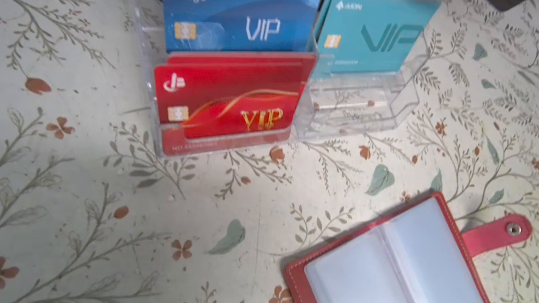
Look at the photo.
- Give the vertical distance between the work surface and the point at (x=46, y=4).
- 0.0 cm
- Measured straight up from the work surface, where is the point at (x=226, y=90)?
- 4.1 cm
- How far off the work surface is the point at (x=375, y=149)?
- 0.0 cm
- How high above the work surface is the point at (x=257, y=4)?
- 6.7 cm
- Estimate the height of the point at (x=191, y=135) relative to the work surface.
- 1.7 cm
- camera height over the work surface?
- 19.7 cm
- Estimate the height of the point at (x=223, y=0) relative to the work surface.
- 6.8 cm
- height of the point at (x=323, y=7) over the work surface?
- 6.7 cm
